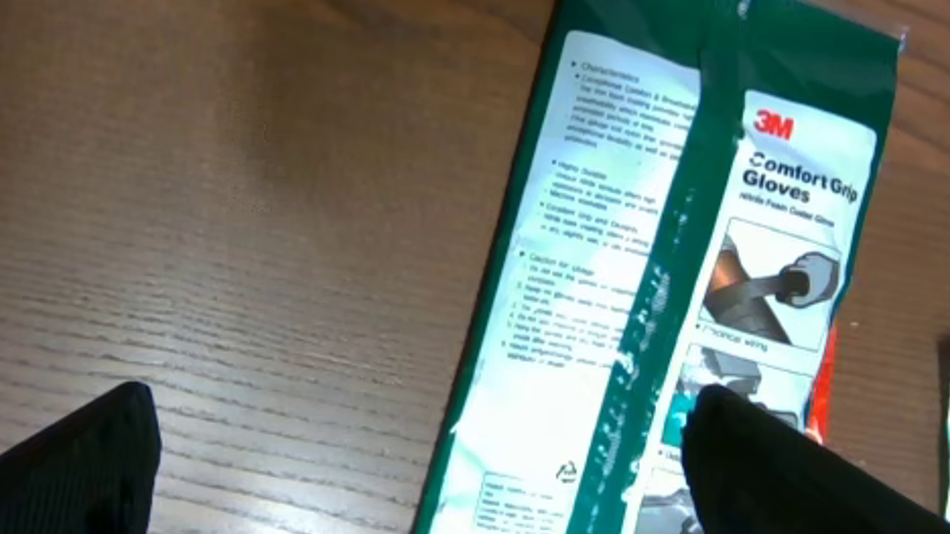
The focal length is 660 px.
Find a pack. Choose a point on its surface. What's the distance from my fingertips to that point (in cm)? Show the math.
Where the fingertips would meet: at (411, 420), depth ≈ 9.5 cm
Pack: at (666, 281), depth ≈ 23.5 cm
Ahead = object depth - fingertip depth = 23.5 - 9.5 = 14.0 cm
Right of the fingertips ≈ 9.0 cm
Down from the fingertips ≈ 0.0 cm
Distance = sqrt(ahead^2 + right^2 + down^2) = sqrt(14.0^2 + 9.0^2 + 0.0^2) = 16.6 cm
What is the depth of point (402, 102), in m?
0.230
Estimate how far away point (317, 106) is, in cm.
22.5
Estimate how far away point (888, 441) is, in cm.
27.3
